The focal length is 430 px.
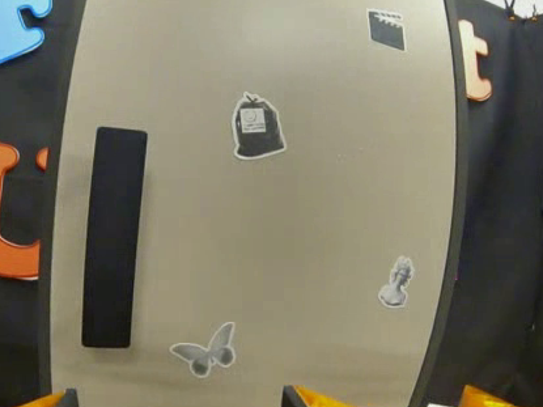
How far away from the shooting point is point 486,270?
98.2cm

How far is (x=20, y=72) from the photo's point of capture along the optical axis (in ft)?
2.37

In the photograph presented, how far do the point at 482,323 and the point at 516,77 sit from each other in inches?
30.85

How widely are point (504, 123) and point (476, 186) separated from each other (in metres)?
0.24

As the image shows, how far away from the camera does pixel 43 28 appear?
0.74 meters

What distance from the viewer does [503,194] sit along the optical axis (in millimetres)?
1002

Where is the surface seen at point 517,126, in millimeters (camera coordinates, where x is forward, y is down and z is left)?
(1022, -244, -707)

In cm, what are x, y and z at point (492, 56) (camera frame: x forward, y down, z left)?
(98.8, -45.5, -63.6)

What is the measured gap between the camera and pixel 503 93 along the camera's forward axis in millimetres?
1000

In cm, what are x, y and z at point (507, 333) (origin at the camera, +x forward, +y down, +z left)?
(98.5, 39.2, -67.5)

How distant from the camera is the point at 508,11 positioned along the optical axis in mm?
1022

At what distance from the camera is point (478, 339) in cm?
97.4

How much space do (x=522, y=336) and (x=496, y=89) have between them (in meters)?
0.77

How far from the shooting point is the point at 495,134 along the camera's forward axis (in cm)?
98.9

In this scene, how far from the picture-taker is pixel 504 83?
3.294ft

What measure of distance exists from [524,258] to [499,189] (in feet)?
0.74
